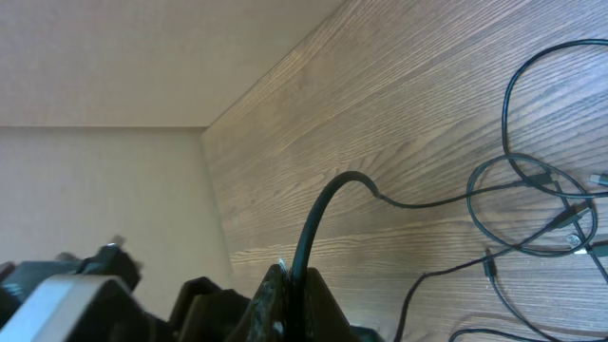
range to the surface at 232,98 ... 77.5 cm
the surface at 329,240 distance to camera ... 59.5 cm
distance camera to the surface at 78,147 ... 78.6 cm
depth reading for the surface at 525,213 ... 35.4 cm
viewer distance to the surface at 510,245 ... 36.8 cm
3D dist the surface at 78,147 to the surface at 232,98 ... 41.9 cm
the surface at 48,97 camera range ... 58.2 cm
